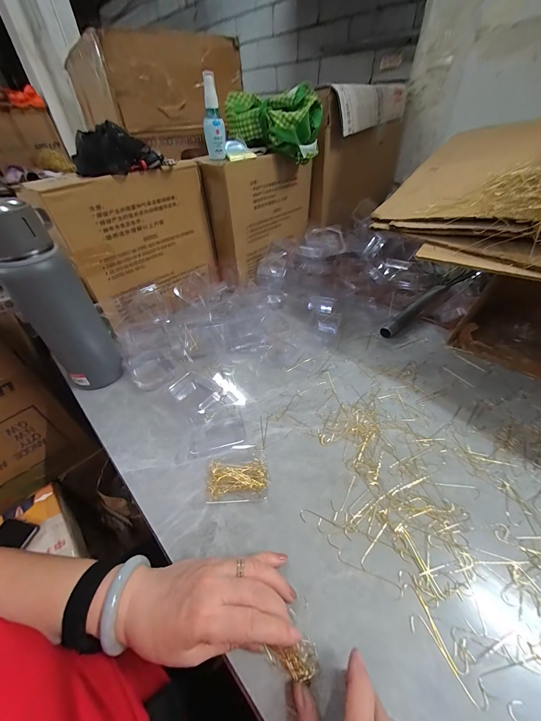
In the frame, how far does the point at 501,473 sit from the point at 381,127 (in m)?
0.83

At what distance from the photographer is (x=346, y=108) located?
593 millimetres

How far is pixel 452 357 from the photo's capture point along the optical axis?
49.6cm

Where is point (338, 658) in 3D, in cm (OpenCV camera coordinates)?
(5.8, 25.2, 22.9)

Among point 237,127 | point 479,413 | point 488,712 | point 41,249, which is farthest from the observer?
point 237,127

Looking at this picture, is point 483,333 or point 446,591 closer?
point 446,591

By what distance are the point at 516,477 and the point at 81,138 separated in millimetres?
798

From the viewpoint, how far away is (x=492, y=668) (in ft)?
0.73

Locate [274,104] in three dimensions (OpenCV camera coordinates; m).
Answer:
(0.008, -0.528, 0.557)

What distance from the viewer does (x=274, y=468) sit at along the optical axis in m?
0.35

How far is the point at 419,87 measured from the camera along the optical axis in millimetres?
724

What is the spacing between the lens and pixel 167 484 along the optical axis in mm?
342

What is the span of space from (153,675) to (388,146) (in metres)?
1.22

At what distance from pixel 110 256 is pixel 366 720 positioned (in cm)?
63.1

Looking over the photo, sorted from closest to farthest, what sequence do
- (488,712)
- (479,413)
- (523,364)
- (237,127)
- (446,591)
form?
1. (488,712)
2. (446,591)
3. (479,413)
4. (523,364)
5. (237,127)

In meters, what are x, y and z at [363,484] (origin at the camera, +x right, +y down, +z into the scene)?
(0.114, 0.153, 0.332)

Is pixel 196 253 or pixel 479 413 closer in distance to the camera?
pixel 479 413

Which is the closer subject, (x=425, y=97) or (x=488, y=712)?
(x=488, y=712)

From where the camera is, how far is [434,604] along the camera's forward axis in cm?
25.1

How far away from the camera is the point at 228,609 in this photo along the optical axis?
0.697ft

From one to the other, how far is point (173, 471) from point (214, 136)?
0.60 metres

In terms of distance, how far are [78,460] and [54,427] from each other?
13.3 centimetres

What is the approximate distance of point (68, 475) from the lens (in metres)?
0.71
